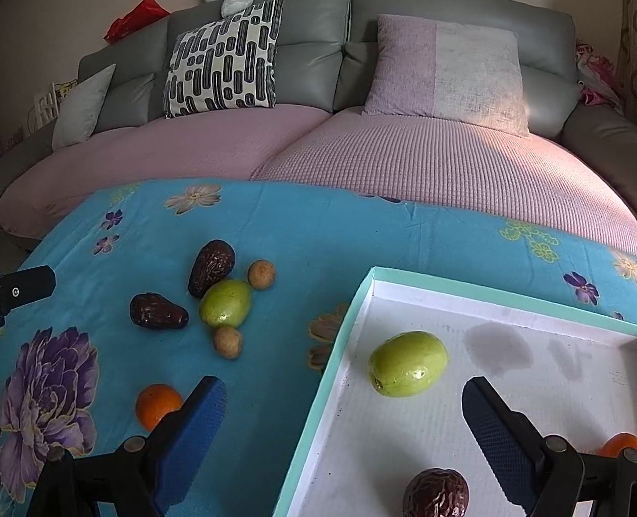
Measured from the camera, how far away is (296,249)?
30.8 cm

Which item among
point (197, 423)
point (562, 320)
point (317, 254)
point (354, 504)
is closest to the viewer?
point (197, 423)

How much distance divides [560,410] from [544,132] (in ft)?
2.830

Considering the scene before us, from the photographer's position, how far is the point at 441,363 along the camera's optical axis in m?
0.166

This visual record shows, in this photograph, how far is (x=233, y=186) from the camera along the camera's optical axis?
1.380 feet

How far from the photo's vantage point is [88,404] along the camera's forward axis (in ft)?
0.597

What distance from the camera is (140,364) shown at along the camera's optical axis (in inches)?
8.43

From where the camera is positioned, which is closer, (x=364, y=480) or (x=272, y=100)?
(x=364, y=480)

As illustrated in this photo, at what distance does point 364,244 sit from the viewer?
307 mm

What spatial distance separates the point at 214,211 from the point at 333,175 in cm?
18.4

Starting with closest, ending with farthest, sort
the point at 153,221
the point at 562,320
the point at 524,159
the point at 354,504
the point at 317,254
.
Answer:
the point at 354,504
the point at 562,320
the point at 317,254
the point at 153,221
the point at 524,159

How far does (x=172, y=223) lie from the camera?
36.4 cm

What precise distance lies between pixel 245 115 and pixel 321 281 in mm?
647

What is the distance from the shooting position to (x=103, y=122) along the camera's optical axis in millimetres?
1068

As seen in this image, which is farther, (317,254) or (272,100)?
(272,100)

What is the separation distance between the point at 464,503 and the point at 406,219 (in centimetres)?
28.4

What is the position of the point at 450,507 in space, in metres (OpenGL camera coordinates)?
(0.062, -0.118, -0.103)

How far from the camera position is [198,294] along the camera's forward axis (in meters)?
0.266

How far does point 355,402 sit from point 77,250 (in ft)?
1.365

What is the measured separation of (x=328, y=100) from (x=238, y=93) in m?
0.283

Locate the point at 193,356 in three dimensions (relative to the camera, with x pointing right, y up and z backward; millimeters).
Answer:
(-100, -74, -221)

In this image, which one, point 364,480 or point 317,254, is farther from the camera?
point 317,254

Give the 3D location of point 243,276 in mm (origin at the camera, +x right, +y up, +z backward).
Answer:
(-71, -16, -285)
